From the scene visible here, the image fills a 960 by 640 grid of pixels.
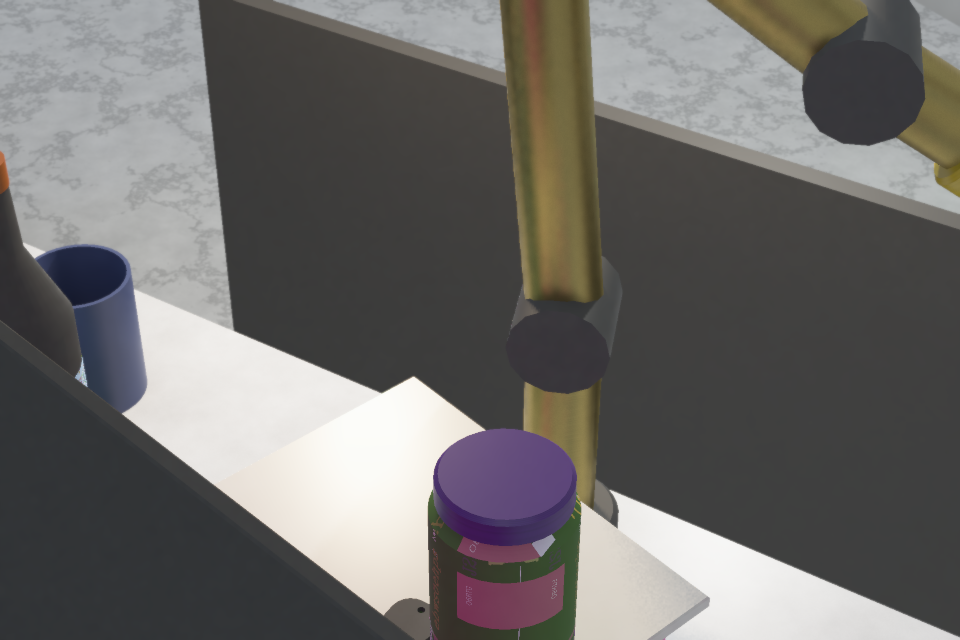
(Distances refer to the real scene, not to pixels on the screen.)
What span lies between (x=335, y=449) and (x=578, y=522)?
0.245 m

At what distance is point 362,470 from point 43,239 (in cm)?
203.7

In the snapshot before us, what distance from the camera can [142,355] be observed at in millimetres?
1263

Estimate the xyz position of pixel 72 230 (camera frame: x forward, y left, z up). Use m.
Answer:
(2.853, 0.686, 0.151)

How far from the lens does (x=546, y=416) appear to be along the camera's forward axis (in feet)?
3.458

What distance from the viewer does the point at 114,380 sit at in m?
1.236

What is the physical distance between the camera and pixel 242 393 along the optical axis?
127.6cm

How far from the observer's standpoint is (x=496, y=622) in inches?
28.43

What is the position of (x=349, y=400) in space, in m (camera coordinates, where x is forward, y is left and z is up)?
(1.270, 0.098, -0.060)

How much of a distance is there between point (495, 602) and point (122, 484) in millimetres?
186

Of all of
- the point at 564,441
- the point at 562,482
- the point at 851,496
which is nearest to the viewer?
the point at 562,482

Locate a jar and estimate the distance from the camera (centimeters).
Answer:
(503, 539), 69.6 centimeters

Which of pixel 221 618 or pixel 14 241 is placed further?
pixel 14 241

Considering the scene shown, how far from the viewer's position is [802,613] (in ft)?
3.609

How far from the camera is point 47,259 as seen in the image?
124.1cm

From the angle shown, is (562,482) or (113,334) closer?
(562,482)

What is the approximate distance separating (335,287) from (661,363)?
367mm

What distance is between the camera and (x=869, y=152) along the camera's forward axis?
3.059m
